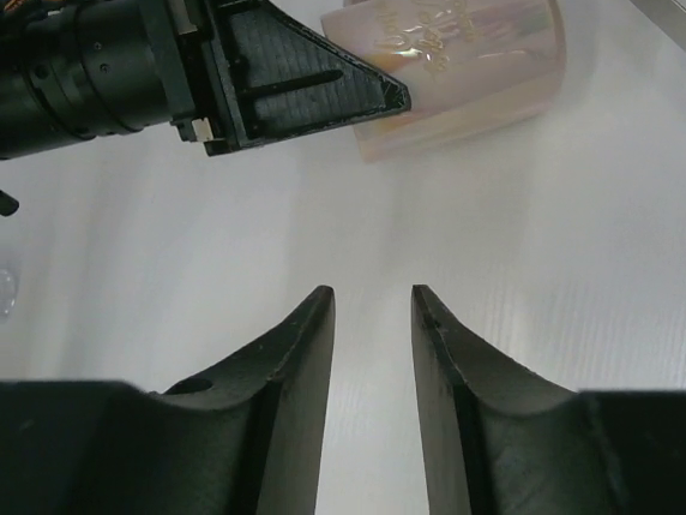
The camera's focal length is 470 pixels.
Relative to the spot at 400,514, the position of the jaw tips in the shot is higher.
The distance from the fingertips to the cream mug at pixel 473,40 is 0.151m.
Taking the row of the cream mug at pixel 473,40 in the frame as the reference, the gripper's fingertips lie below it.
